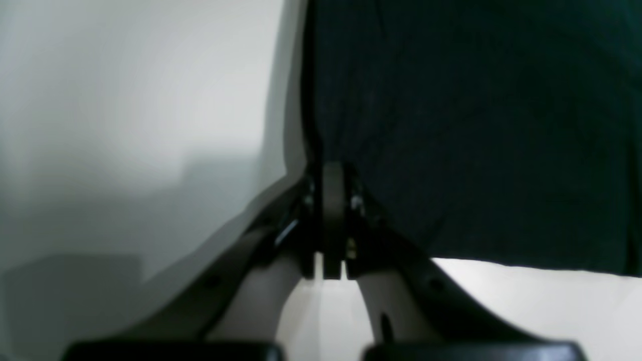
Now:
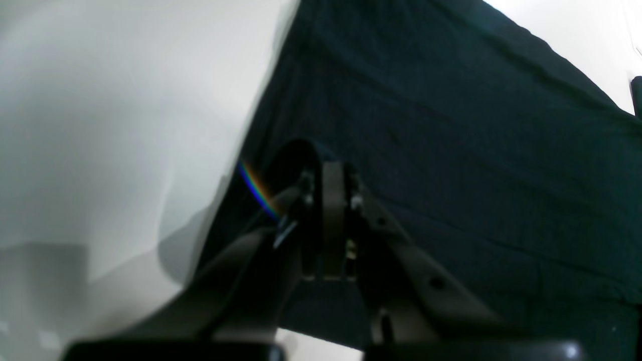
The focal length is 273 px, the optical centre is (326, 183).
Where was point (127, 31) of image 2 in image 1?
out of view
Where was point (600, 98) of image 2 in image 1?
out of view
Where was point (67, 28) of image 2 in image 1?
out of view
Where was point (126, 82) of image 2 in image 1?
out of view
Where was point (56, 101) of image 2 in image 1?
out of view
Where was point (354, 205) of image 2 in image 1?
on the gripper
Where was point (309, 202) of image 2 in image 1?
on the gripper
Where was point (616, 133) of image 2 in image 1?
out of view
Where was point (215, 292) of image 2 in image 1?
on the gripper
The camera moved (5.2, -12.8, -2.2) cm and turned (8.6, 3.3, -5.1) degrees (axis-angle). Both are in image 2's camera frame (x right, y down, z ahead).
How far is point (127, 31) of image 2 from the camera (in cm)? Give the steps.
In image 1: out of view, so can't triangulate
Depth ≈ 16.7 cm
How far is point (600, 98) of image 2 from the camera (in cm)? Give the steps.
In image 1: out of view, so can't triangulate
Depth ≈ 32.2 cm
